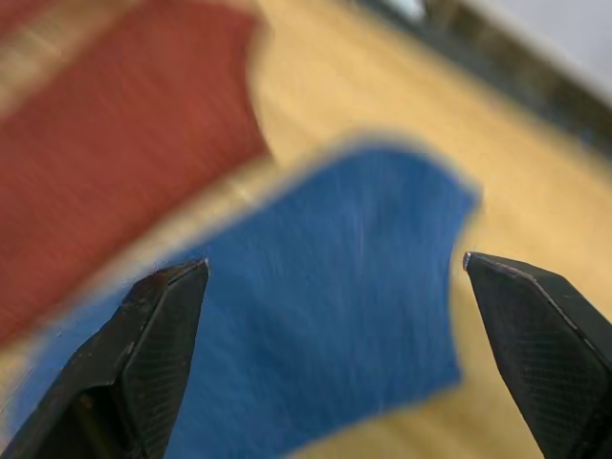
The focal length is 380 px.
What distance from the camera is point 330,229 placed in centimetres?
13.7

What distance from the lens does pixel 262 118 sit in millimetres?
153

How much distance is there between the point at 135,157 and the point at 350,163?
0.086m

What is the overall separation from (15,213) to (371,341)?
14.3cm

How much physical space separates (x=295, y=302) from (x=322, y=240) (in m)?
0.024

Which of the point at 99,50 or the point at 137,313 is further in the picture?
the point at 99,50

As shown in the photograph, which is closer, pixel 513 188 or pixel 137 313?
pixel 137 313

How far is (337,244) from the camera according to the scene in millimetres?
135

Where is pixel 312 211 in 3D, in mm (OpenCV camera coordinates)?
(3, -6, 141)

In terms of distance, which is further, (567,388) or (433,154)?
(433,154)

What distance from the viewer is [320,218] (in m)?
0.139

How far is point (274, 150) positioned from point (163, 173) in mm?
45

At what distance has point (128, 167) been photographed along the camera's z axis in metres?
0.148

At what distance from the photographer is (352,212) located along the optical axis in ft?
0.453

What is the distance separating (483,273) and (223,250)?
0.088m

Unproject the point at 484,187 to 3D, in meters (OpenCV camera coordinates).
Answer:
(0.070, -0.015, 0.144)

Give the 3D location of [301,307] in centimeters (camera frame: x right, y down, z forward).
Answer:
(-0.1, 2.8, 12.9)

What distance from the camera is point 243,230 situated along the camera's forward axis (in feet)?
0.462

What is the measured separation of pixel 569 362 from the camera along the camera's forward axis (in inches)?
2.50

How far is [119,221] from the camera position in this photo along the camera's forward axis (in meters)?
0.144

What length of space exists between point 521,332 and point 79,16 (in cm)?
20.6
